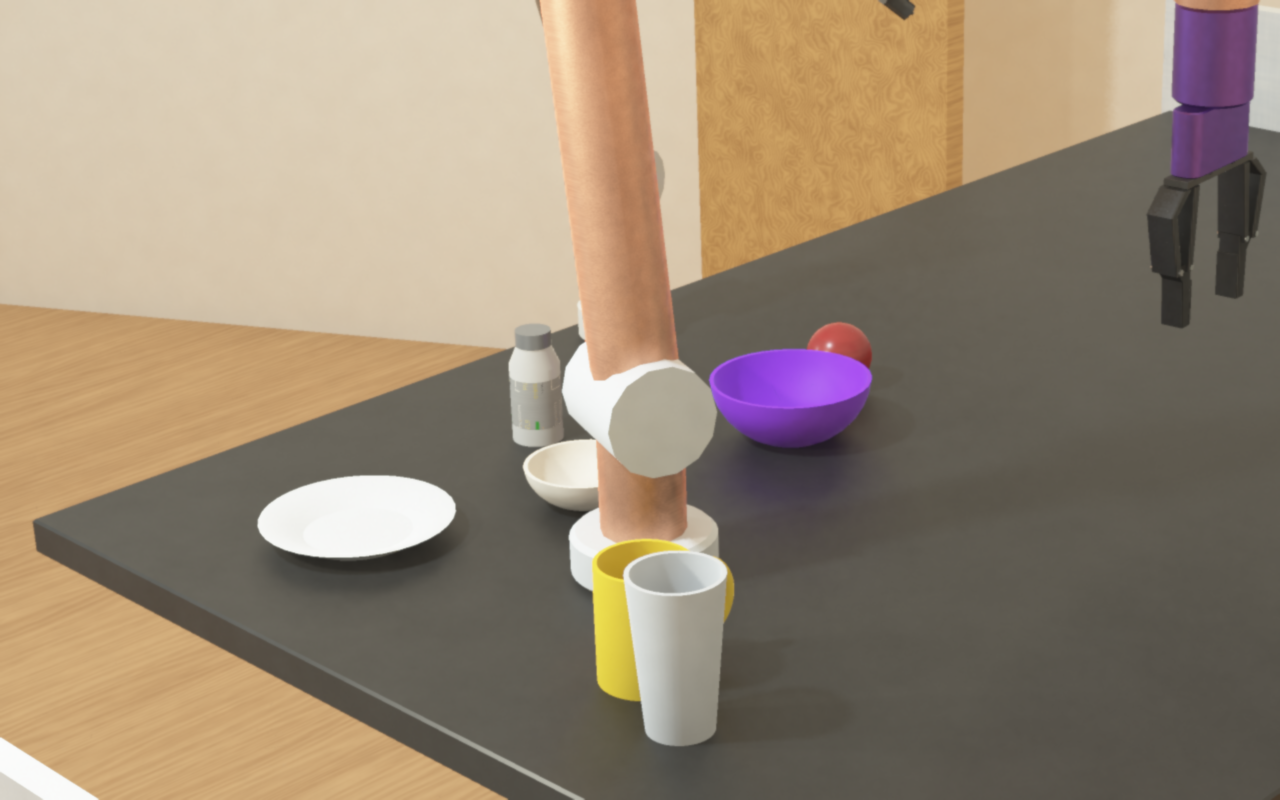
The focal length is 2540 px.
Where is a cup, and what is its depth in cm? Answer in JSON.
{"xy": [677, 642], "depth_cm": 160.4}
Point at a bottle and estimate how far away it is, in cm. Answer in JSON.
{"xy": [535, 388], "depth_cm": 209.2}
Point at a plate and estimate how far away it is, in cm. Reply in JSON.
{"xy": [356, 517], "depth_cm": 198.2}
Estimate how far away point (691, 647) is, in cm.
160.7
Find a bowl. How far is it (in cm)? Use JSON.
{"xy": [790, 389], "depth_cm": 215.7}
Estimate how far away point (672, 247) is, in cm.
446.8
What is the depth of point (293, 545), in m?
1.916
